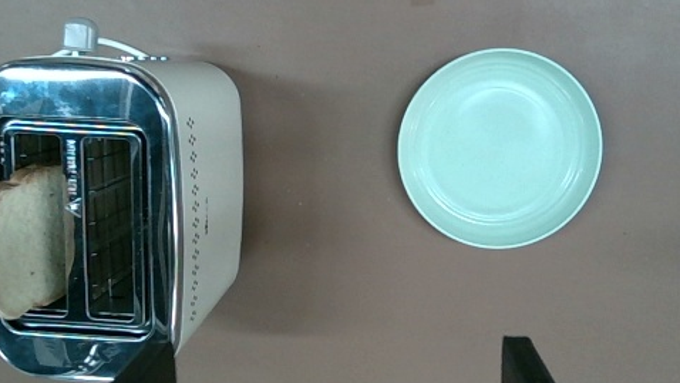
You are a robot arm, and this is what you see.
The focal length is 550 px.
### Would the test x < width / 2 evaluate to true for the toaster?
yes

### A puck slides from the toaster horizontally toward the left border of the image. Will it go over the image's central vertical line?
no

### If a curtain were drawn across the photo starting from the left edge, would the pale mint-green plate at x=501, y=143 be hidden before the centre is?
no

